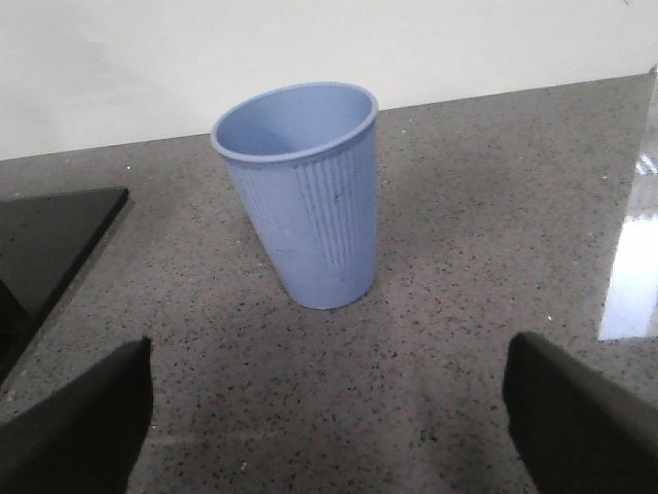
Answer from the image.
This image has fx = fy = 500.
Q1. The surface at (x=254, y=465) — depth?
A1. Maybe 22.0 centimetres.

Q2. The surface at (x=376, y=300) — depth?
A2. Maybe 28.7 centimetres.

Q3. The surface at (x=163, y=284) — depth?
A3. Maybe 33.2 centimetres.

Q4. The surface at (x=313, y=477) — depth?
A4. Maybe 21.2 centimetres.

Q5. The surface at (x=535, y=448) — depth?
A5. Maybe 10.1 centimetres.

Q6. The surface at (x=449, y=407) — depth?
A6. Maybe 22.7 centimetres.

